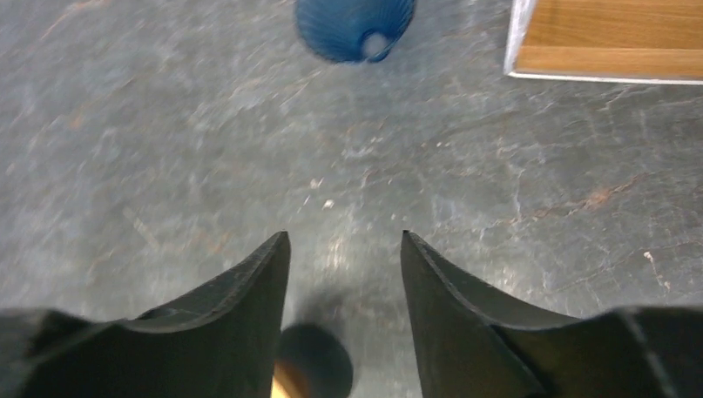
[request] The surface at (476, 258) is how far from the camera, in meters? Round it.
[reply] 0.33 meters
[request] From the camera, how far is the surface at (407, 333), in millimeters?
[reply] 342 millimeters
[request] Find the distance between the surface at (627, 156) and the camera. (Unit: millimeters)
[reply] 299 millimeters
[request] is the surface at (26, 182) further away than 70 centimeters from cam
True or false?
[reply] false
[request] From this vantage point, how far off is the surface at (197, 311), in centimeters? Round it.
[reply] 8 centimeters
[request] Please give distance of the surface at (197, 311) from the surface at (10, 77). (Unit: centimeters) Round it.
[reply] 63 centimeters
